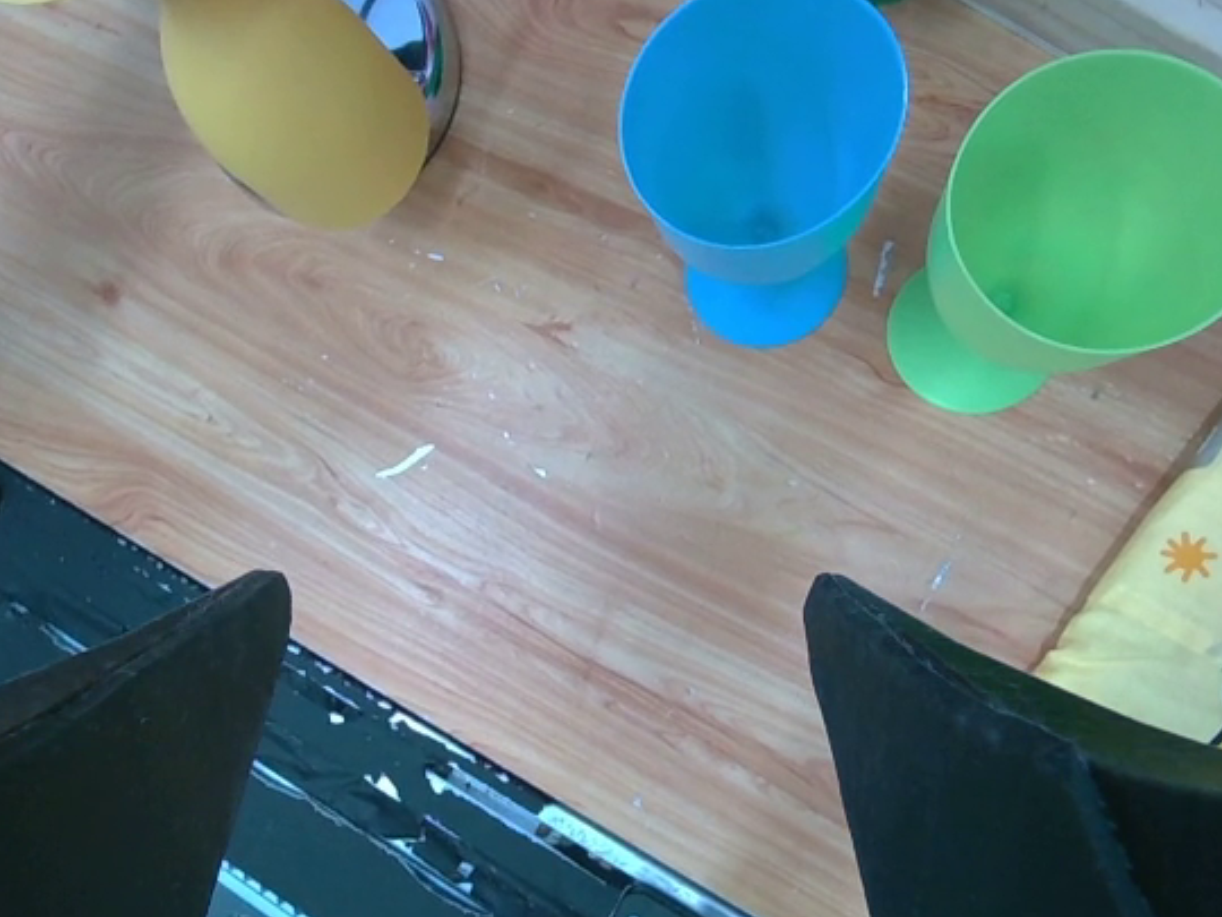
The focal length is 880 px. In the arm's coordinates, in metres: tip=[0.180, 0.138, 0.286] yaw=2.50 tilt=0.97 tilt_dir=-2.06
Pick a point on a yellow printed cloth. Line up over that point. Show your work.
Yellow printed cloth: at (1189, 637)
Going straight down, the gripper lands at: (688, 572)
Gap right in the picture ~ 0.204 m
Gap up in the picture ~ -0.025 m
Picture right, in the arm's axes = (cos(yaw), sin(yaw)) = (cos(2.50), sin(2.50)) = (-0.801, 0.598)
Picture up, in the arm's axes = (-sin(yaw), cos(yaw)) = (-0.598, -0.801)
Move = gap right * picture right + gap up * picture up = 0.204 * (-0.801, 0.598) + (-0.025) * (-0.598, -0.801) = (-0.148, 0.142) m
New position = tip + move = (0.180, 0.138) + (-0.148, 0.142) = (0.032, 0.280) m
Distance to move = sqrt((-0.148)**2 + 0.142**2) = 0.205 m
Lined up before moving (within 0.02 m)? 0.205 >= 0.02, so no
